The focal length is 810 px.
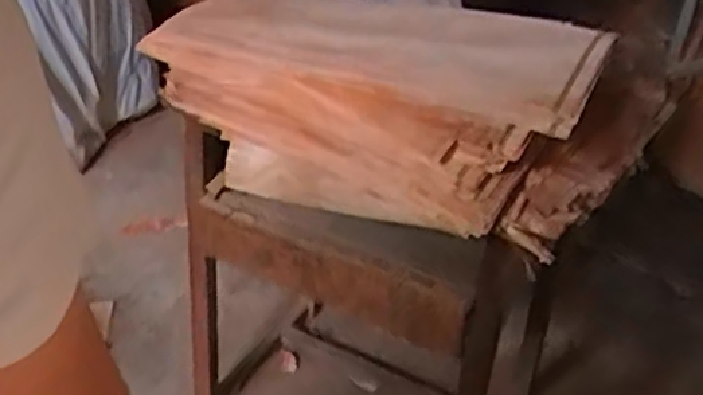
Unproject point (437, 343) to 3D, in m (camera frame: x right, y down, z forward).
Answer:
(0.122, 0.208, 1.162)

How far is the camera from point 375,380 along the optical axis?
1.73m

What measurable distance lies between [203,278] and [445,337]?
1.696 ft

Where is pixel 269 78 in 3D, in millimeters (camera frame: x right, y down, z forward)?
(-119, -173, 1175)

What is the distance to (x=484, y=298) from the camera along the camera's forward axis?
1128 millimetres

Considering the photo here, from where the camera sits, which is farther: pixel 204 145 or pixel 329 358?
pixel 329 358

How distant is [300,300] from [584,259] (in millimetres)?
654

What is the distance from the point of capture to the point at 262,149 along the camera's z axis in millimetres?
1152

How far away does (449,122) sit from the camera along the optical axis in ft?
3.45

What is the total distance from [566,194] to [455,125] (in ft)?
0.53

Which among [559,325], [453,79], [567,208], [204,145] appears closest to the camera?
[567,208]

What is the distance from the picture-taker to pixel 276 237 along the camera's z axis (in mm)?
1263

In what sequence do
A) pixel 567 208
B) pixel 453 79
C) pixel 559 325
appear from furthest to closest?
pixel 559 325 > pixel 453 79 > pixel 567 208

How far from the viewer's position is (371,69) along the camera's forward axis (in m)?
1.15

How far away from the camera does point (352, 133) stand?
109.7 cm

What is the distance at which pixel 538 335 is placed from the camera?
5.427 ft

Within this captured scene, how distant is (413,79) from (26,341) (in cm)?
89.6

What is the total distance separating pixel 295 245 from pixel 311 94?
0.24m

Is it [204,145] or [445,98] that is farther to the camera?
[204,145]

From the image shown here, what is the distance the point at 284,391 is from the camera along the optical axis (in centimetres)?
178.8

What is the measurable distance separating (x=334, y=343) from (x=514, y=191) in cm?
84.6

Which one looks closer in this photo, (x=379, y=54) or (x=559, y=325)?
(x=379, y=54)

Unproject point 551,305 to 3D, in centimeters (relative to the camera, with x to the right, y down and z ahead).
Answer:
(39.6, 21.4, 162.4)
